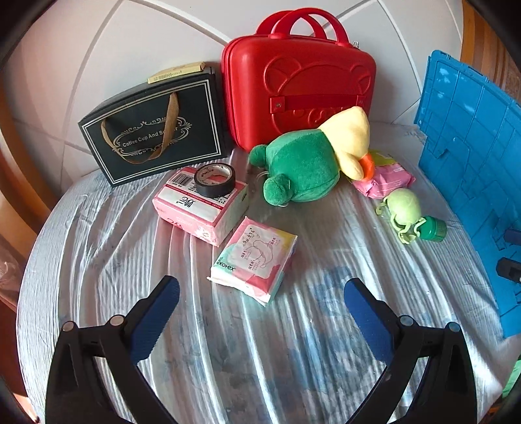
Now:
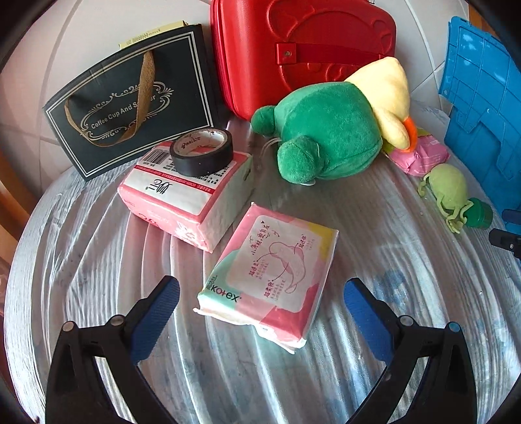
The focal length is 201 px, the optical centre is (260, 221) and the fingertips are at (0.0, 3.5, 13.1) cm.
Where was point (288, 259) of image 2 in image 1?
[263, 249]
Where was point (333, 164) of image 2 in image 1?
[300, 193]
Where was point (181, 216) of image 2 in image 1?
[201, 222]
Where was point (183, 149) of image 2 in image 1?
[202, 177]
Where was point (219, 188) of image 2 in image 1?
[226, 206]
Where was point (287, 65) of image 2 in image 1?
[278, 113]
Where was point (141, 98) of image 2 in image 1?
[167, 129]
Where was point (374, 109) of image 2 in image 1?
[335, 152]
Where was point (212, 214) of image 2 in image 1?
[221, 222]
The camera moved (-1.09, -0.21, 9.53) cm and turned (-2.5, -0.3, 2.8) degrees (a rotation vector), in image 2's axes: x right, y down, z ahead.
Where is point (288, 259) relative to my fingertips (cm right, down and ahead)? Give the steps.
Match in image 1: (263, 249)
Lens distortion: small
With the camera's turn undone = (263, 249) rotated by (2.5, 0.3, -2.8) degrees = (265, 240)
Parallax in x = 265 − 288 = -23 px
Pixels from centre = 265 − 260 = 5 px
Depth = (focal length × move right − pixels from centre × move ahead) / parallax = (201 × (-1.09) − 5 × 9.53) / (-23) = (-219.09 − 47.65) / (-23) = -266.74 / (-23) = 11.6 cm
Right of the camera = (x − centre x) × depth / focal length = (288 − 260) × 11.6 / 201 = 1.6 cm
Down from the camera = (y − centre y) × depth / focal length = (259 − 221) × 11.6 / 201 = 2.2 cm
From the fingertips = (right, down, depth) − fingertips = (1.6, 2.2, 11.6) − (0.0, 3.5, 13.1) = (1.6, -1.3, -1.5) cm
If I closed now, would that point be between the fingertips? maybe
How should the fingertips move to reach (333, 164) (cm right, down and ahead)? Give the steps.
Match in image 1: (300, 193)
Lens distortion: too large to triangulate
Depth ≈ 15.7 cm
Right of the camera ≈ 6.2 cm
Down from the camera ≈ -4.7 cm
From the fingertips = (right, down, depth) − fingertips = (6.2, -4.7, 15.7) − (0.0, 3.5, 13.1) = (6.2, -8.2, 2.6) cm
If I closed now, would that point be between the fingertips? no
